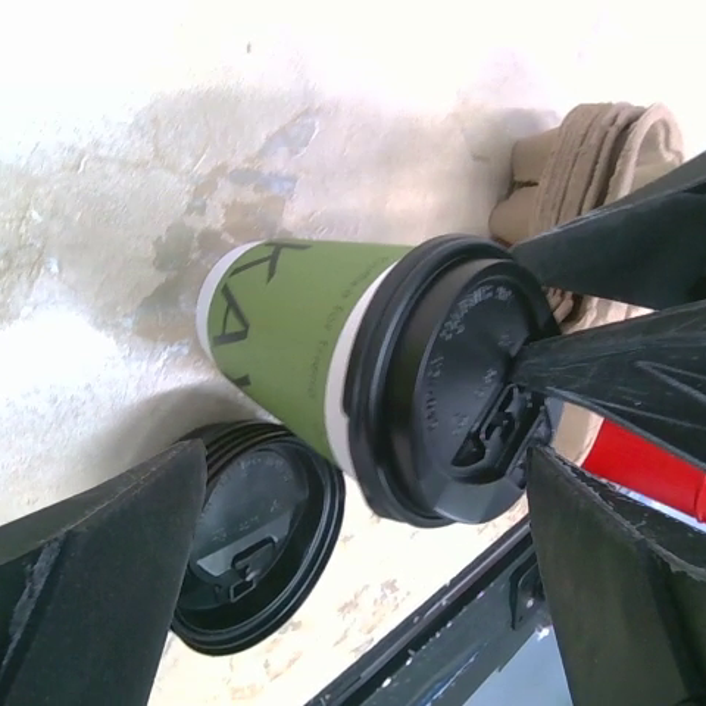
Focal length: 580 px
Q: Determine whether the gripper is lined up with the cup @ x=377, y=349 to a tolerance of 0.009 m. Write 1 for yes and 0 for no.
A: 0
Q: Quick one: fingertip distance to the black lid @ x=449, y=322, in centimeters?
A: Something like 4.0 cm.
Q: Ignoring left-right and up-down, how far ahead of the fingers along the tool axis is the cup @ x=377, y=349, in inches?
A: Approx. 0.7 in.
